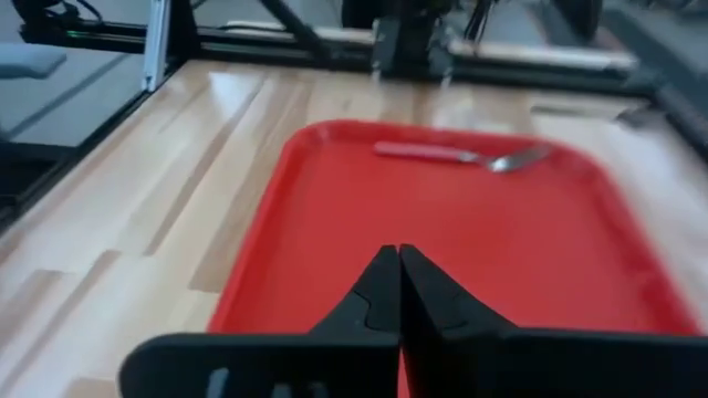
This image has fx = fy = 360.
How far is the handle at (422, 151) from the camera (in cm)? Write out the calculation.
Physical size ≈ 12.4 cm
Edge pixels: (374, 147), (480, 156)
Size in the image = √((480 − 374)² + (156 − 147)²) = 106 px
Depth = focal length × physical size / size in the image = 360 × 12.4 / 106 = 42.1 cm
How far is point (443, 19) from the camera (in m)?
0.517
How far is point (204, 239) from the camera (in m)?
0.324
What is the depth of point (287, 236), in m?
0.329
